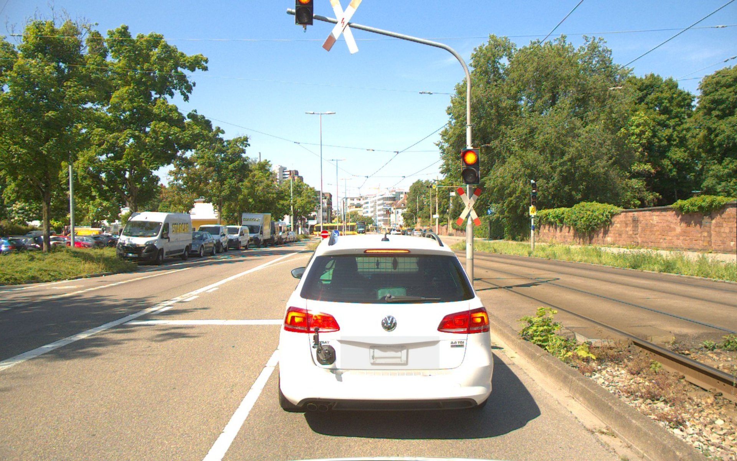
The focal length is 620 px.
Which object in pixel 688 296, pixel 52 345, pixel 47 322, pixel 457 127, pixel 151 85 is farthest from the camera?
pixel 457 127

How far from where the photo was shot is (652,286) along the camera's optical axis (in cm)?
1406

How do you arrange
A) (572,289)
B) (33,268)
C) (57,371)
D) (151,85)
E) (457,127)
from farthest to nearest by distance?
(457,127)
(151,85)
(33,268)
(572,289)
(57,371)

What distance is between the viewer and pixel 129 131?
34.2m

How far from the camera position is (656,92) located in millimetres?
78061

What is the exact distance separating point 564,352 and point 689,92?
82723mm

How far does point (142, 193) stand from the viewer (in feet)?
118

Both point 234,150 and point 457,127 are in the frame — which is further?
point 457,127

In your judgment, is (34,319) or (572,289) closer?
(34,319)

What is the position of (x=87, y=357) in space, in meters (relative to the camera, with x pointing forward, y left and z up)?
(7.32, 3.39, -1.48)

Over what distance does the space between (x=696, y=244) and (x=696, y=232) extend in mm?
472

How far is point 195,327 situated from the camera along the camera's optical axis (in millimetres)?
9549

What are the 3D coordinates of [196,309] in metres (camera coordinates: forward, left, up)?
(11.66, 3.35, -1.49)

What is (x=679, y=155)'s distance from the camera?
251 feet

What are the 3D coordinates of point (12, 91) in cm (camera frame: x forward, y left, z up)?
(2191, 1279, 457)

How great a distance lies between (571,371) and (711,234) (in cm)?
2332

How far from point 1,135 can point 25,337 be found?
16.5m

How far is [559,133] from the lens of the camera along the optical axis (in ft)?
170

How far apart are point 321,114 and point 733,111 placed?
58320 mm

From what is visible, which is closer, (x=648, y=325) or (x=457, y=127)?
(x=648, y=325)

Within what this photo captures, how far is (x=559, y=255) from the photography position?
2634cm

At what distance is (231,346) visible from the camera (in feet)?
26.5

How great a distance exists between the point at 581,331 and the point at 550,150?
151ft
